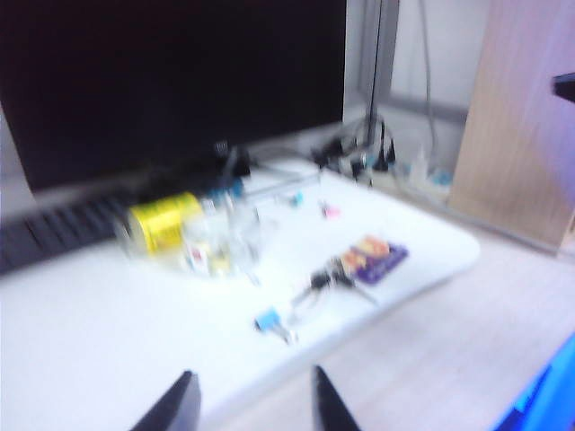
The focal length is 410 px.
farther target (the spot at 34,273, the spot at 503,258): the spot at 503,258
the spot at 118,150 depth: 23 inches
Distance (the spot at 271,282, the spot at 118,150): 11 inches
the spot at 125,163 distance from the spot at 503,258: 23 inches
